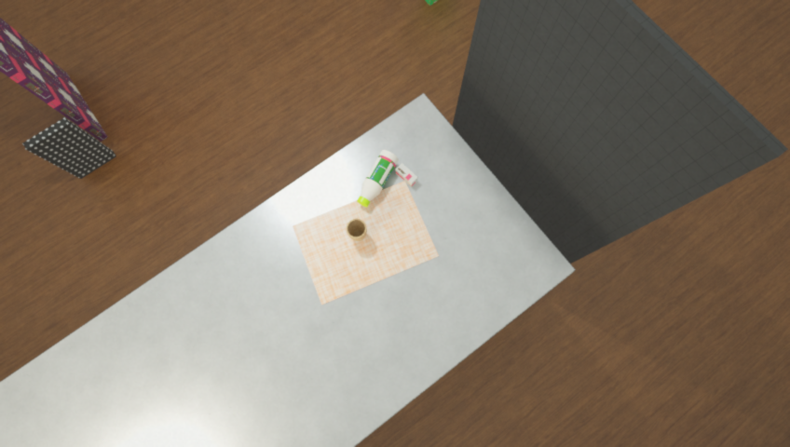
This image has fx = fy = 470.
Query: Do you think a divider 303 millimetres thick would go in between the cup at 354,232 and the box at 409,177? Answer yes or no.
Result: No.
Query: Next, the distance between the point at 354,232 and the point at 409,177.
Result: 186 millimetres.
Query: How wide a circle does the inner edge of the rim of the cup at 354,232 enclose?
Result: 40 millimetres.
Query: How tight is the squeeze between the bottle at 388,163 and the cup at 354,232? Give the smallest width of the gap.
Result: 47 millimetres.
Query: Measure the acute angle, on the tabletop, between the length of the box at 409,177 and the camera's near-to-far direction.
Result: 43 deg.
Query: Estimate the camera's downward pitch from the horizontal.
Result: 75 deg.
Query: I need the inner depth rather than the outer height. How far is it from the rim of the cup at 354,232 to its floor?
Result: 64 millimetres.
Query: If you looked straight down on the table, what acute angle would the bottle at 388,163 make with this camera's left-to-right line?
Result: 62 deg.
